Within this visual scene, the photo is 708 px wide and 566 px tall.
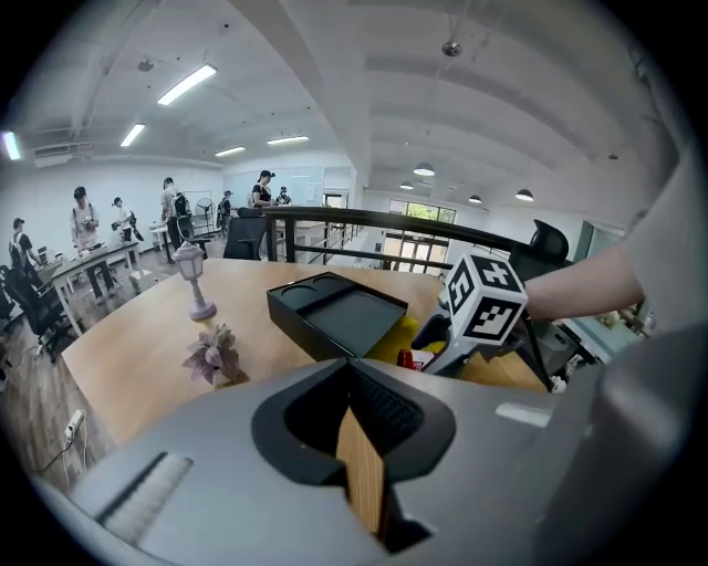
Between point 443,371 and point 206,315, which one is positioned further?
point 206,315

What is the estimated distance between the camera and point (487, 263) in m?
0.165

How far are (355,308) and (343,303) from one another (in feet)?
0.110

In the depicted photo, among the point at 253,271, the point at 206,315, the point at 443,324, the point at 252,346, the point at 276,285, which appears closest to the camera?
the point at 443,324

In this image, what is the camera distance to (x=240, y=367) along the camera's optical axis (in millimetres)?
255

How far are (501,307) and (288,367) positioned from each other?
1.094 feet

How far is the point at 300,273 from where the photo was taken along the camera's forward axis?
69.4 centimetres

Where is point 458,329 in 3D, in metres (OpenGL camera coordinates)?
(0.116, -0.053, -0.163)

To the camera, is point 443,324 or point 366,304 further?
point 366,304

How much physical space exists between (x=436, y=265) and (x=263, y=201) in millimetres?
2783

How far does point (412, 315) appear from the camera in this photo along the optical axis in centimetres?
48.6

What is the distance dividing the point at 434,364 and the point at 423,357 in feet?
0.156

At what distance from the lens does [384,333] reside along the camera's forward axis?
29.6 cm

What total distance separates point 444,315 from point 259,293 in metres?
0.528

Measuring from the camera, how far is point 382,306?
386mm

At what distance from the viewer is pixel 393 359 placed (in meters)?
0.313

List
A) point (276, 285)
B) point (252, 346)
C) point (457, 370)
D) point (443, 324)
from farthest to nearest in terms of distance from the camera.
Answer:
point (276, 285) → point (252, 346) → point (443, 324) → point (457, 370)

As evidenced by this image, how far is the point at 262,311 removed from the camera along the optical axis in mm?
427

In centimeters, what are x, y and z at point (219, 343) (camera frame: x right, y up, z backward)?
(-19.7, -9.1, -20.0)

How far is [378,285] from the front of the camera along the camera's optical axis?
66.6 cm

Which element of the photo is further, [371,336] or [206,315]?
[206,315]

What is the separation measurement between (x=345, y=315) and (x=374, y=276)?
44.3 centimetres

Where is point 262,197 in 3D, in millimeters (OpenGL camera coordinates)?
(-1524, 1429, -2441)
